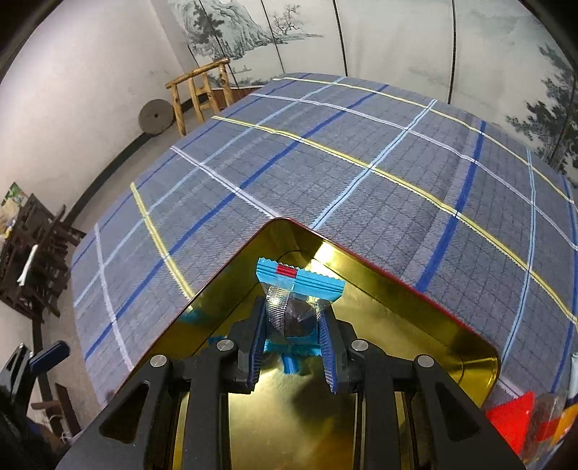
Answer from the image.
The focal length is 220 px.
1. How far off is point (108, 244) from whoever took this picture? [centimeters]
approx. 26.4 centimeters
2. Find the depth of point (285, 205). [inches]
approx. 8.5 inches
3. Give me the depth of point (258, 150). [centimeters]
approx. 27.9 centimeters
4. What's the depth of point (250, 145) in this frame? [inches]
approx. 11.4 inches
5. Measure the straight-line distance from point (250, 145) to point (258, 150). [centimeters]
approx. 2.0 centimeters
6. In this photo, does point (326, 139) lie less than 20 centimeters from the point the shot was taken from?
no
